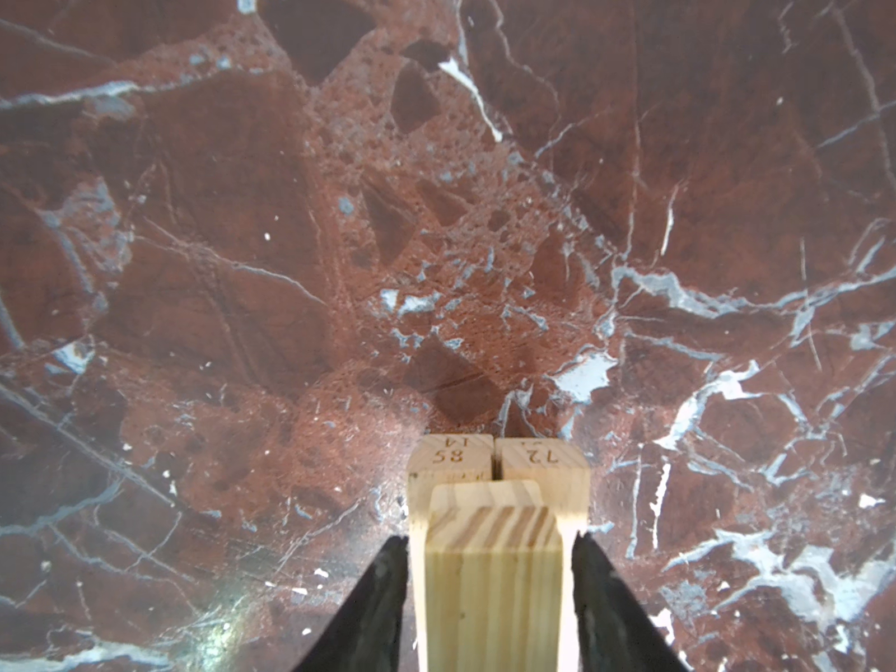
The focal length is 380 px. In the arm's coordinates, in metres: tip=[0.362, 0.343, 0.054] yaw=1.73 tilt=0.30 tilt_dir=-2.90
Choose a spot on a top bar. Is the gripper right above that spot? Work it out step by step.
Top bar: at (494, 587)
Going straight down, the gripper lands at: (481, 554)
Error right in the image ≈ 0.003 m
Error up in the image ≈ 0.006 m (measured in the arm's xy plane; from this camera angle, the point appears below the landing spot)
Image right, in the arm's axes = (cos(yaw), sin(yaw)) = (cos(1.73), sin(1.73)) = (-0.159, 0.987)
Image up, in the arm's axes = (-sin(yaw), cos(yaw)) = (-0.987, -0.159)
Move = error right × image right + error up × image up = 0.003 × (-0.159, 0.987) + 0.006 × (-0.987, -0.159) = (-0.006, 0.002) m
Target = tip + move = (0.362, 0.343) + (-0.006, 0.002) = (0.356, 0.345) m
Distance to move = √((-0.006)² + 0.002²) = 0.006 m
Lined up (within 0.02 m)? 0.006 < 0.02, so yes
